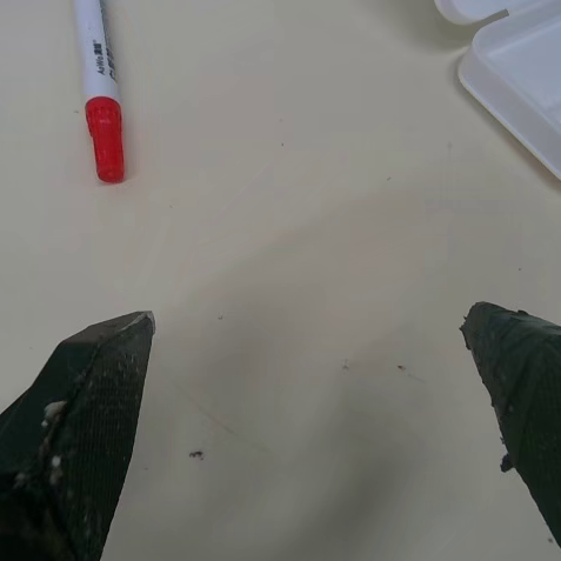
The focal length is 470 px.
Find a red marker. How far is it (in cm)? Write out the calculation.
Pixel: (100, 81)
Edges: (83, 92), (117, 89)
Span in the image = sqrt((117 - 83)^2 + (92 - 89)^2) = 34 px
Actual span ≈ 1.3 cm
Distance = focal length * actual span / span in the image = 470 * 1.3 / 34 = 18.0 cm
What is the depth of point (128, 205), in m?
0.167
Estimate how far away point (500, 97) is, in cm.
19.2
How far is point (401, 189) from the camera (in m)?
0.176
